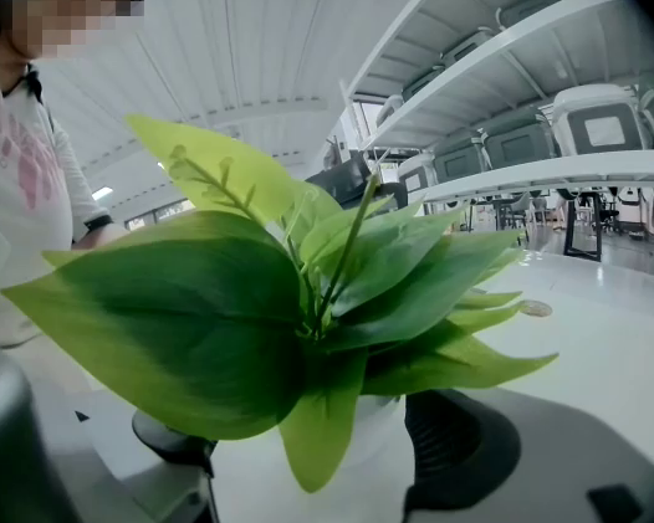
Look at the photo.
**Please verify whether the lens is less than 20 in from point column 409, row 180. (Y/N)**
N.

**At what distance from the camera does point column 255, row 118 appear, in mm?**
The depth is 2242 mm.

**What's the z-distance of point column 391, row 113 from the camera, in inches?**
Roughly 39.3 in from the viewpoint.

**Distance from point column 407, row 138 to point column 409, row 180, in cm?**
About 30.9 cm apart.

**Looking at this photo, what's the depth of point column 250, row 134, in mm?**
Maybe 2672 mm.

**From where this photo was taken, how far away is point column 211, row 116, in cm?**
Estimated at 196.5 cm.

